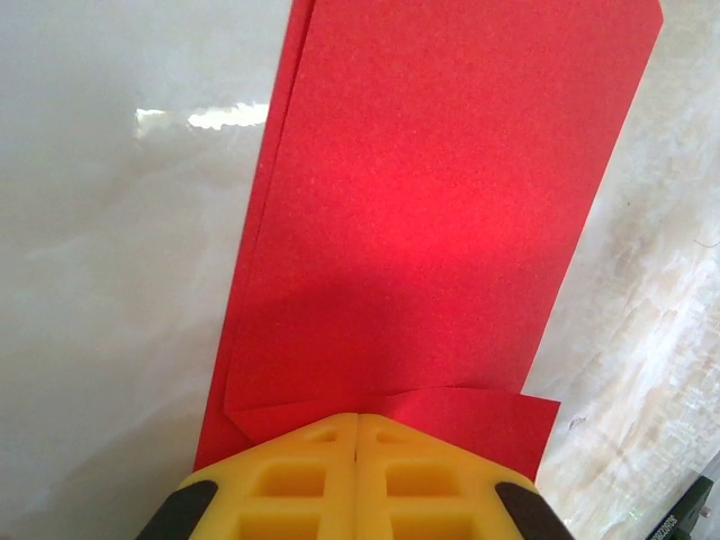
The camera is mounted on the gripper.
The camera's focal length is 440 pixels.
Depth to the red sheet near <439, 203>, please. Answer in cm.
About 8.6 cm.
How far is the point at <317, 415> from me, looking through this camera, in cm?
About 8.6 cm.
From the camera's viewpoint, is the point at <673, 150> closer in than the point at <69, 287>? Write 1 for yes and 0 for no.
0
